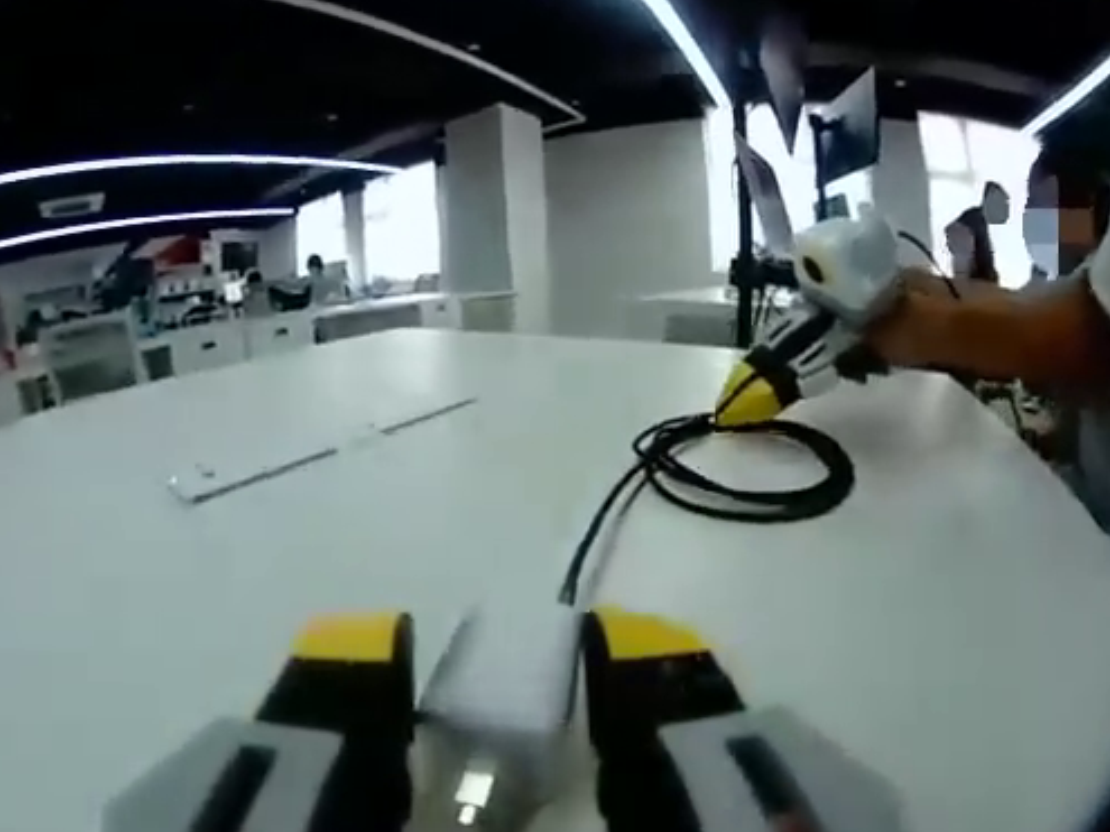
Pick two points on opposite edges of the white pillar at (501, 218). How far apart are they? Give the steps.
Real size ≈ 105.6 cm
Endpoints: (442, 218), (546, 218)
Apparent size = 546 - 442 = 104 px
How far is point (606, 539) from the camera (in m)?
0.22
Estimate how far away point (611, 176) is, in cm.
472.2
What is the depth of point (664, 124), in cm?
419.7
